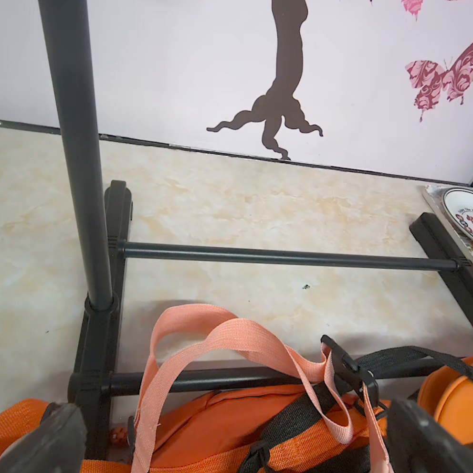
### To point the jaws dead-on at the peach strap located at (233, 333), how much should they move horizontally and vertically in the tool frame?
0.2 cm to the right, 12.6 cm down

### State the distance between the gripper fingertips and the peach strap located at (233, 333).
21.9 cm

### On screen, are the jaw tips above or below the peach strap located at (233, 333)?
below

